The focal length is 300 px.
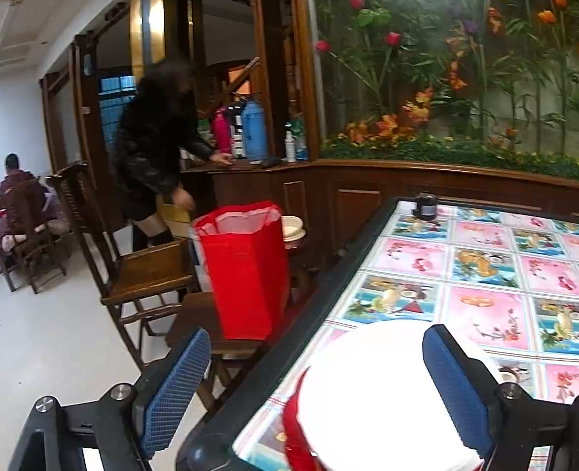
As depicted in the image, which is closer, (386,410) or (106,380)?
(386,410)

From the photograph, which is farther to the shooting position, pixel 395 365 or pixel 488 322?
pixel 488 322

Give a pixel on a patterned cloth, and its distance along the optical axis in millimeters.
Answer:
[527,296], 369 millimeters

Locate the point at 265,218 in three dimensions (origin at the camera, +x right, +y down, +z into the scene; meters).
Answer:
(-0.063, -0.043, 0.792)

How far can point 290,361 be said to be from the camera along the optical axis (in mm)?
345

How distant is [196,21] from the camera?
6.080ft

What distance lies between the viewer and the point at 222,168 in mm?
1775

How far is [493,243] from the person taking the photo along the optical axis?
0.544 metres

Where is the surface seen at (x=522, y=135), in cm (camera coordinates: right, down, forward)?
(112.4, -50.8, 110.4)

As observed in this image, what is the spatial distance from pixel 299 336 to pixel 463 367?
1.067ft

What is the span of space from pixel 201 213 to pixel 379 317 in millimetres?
1956

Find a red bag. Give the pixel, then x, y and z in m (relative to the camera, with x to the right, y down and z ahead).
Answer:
(244, 276), at (-0.105, 0.094, 0.695)

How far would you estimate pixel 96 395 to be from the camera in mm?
1109

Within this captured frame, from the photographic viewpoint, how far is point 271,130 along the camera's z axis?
5.438 feet

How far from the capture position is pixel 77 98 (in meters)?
2.680

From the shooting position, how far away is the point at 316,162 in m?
1.598

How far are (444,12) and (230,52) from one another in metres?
4.141

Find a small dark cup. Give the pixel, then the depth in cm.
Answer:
[425,205], 68.4 cm

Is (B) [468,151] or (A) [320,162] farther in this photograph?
(A) [320,162]

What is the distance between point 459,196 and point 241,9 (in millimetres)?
4322
